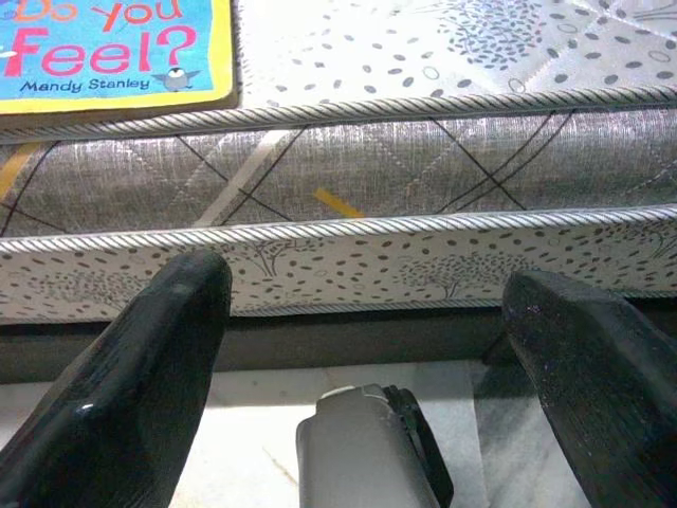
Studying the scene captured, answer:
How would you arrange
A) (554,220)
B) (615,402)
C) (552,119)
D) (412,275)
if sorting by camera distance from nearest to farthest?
(615,402), (552,119), (554,220), (412,275)

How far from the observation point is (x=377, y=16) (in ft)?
0.841

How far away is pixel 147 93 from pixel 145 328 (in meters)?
0.197

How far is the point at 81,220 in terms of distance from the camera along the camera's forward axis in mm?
262

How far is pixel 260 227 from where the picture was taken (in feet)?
0.867

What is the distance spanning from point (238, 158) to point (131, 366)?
188 millimetres

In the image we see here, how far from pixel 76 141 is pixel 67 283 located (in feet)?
0.452

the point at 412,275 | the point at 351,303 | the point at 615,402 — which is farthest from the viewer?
the point at 351,303

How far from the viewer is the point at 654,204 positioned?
0.247 meters

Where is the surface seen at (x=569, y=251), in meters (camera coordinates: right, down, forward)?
(0.154, -0.002, 0.289)

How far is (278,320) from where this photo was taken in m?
0.404

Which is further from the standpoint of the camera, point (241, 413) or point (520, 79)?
point (241, 413)

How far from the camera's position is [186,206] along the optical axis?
25.4cm

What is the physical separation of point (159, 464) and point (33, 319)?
402mm

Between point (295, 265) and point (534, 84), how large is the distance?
0.182 m

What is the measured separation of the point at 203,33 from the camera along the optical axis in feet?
0.802

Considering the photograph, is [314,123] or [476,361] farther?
[476,361]

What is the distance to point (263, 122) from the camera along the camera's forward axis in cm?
22.5

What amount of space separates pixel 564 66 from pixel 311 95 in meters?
0.135

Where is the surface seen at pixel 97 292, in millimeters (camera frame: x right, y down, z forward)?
(-190, 30, 337)

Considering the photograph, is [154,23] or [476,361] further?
[476,361]

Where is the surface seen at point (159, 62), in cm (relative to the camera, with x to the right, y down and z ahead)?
(-9.8, -10.4, 23.3)

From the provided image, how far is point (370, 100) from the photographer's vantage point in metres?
0.223
